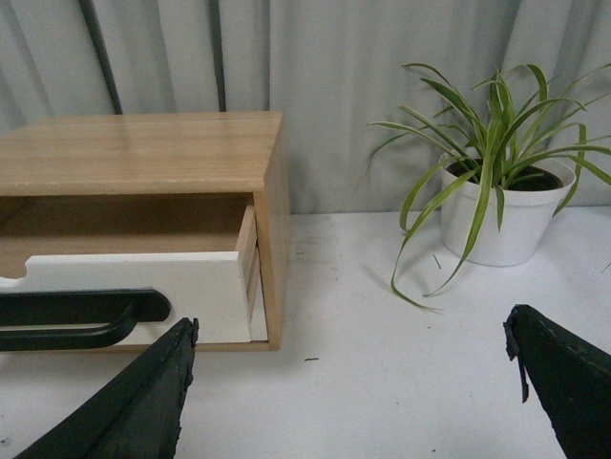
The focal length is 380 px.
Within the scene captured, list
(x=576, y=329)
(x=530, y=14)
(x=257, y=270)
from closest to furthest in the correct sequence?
(x=257, y=270), (x=576, y=329), (x=530, y=14)

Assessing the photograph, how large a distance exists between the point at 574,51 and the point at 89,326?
2.232ft

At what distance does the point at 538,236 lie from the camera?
1.758ft

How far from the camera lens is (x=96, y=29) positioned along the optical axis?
1.735 feet

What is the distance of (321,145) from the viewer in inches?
24.61

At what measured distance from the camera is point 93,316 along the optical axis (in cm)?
25.5

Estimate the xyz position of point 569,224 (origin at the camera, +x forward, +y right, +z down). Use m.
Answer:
(0.646, 0.453, -0.017)

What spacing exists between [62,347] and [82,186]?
148 mm

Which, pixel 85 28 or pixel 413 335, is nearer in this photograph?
pixel 413 335

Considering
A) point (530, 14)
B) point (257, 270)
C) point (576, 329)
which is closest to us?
point (257, 270)

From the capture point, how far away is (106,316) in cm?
25.5

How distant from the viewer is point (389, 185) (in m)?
0.669

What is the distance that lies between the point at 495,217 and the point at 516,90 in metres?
0.211

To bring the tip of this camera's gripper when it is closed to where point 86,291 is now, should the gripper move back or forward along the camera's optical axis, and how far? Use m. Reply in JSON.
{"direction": "forward", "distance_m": 0.151}

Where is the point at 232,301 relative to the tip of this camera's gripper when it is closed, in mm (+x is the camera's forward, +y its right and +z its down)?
(160, -58, 24)

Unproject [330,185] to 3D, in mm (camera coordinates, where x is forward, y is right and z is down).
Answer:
(671, 44, -85)

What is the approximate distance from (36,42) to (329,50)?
40.7 centimetres

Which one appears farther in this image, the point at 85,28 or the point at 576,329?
the point at 85,28

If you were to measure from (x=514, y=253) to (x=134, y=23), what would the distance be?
2.020ft

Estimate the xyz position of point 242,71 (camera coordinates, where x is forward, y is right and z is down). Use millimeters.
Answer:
(546, -90, -235)

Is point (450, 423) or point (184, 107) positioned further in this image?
point (184, 107)

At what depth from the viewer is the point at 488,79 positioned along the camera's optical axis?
57.5 centimetres

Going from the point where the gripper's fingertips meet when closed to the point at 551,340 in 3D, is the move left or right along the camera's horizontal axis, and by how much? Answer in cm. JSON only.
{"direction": "right", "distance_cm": 4.7}

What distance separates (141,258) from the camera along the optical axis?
243 mm

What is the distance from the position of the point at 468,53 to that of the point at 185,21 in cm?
40.2

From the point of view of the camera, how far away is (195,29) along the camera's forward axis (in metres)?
0.509

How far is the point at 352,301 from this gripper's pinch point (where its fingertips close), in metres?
0.407
